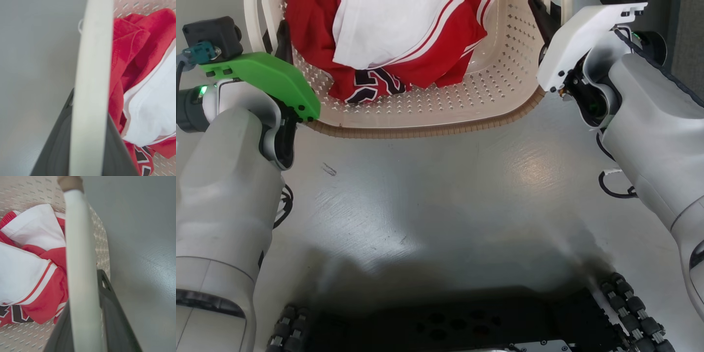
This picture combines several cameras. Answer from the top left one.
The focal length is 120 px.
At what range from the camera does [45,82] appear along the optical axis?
0.592ft

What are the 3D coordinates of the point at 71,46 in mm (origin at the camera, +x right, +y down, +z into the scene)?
(-26, -66, 184)

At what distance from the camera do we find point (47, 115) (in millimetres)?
185

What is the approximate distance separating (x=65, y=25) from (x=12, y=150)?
0.213 m

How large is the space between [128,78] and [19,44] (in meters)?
0.160

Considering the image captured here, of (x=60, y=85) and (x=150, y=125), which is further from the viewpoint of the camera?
(x=60, y=85)

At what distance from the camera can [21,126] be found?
17.8 cm

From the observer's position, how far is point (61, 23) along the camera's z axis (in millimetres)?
178

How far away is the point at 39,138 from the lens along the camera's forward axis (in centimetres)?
18.5

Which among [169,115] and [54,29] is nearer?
[169,115]

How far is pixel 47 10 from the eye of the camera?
173 mm

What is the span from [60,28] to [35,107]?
13.0 cm

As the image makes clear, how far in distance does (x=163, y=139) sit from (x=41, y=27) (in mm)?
228

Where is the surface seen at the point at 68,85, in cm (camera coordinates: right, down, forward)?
(-3.1, -0.3, 18.7)

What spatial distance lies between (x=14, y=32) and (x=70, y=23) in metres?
0.084

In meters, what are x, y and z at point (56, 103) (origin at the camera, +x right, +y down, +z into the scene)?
(-0.050, 0.024, 0.186)

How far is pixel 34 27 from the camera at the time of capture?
171mm

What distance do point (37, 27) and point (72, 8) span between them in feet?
0.203

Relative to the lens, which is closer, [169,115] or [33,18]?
[169,115]

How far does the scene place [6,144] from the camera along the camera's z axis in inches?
6.90

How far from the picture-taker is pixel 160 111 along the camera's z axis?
0.137 meters
